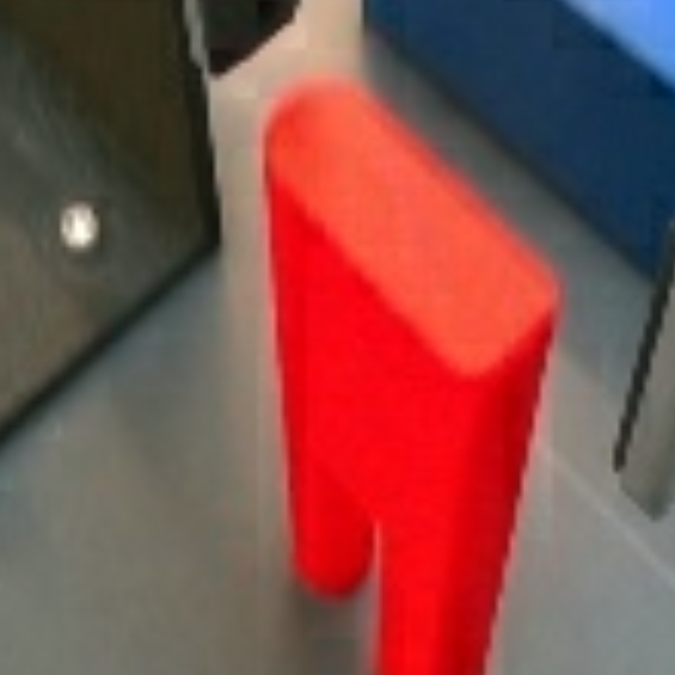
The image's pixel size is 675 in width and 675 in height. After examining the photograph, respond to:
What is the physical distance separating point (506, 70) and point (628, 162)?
44 millimetres

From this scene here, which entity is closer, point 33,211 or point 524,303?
point 524,303

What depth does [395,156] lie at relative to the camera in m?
0.15

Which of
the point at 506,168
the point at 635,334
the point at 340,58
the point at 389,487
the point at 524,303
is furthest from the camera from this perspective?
the point at 340,58

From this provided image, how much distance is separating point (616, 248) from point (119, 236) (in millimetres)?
142

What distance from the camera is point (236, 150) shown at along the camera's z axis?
0.30m

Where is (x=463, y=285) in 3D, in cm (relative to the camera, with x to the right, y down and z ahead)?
(1.8, -0.6, 13.9)

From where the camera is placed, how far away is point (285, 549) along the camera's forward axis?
0.763 feet

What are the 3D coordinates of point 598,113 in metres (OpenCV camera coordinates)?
(0.071, -0.046, 0.261)

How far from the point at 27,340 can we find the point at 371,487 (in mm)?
123

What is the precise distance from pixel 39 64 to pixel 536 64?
0.15m

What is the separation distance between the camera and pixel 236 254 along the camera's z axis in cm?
27.8

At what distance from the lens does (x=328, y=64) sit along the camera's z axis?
1.040ft

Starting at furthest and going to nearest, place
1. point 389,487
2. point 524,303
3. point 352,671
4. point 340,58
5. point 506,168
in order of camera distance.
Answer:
point 340,58
point 506,168
point 352,671
point 389,487
point 524,303

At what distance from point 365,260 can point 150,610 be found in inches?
4.42

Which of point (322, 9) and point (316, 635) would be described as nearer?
point (316, 635)

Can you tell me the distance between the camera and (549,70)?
0.27 m

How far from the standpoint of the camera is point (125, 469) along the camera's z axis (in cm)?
24.4

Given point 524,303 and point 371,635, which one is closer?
point 524,303

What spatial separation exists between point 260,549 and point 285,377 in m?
0.06

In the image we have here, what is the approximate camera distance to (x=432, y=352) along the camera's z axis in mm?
135

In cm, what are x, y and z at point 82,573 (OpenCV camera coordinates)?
(-6.1, 4.2, 23.0)

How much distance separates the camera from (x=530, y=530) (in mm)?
234
